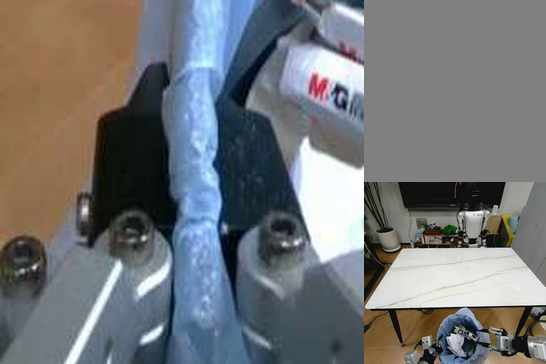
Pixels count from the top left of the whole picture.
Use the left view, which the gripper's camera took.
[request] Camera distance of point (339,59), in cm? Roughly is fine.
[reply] 19 cm
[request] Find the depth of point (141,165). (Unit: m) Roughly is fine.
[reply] 0.11 m
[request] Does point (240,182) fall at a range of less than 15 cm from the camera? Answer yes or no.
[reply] yes
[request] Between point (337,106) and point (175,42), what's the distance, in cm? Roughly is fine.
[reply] 9 cm
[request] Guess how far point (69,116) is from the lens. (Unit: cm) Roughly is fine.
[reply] 95 cm
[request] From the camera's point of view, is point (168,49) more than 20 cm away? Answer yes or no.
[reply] no
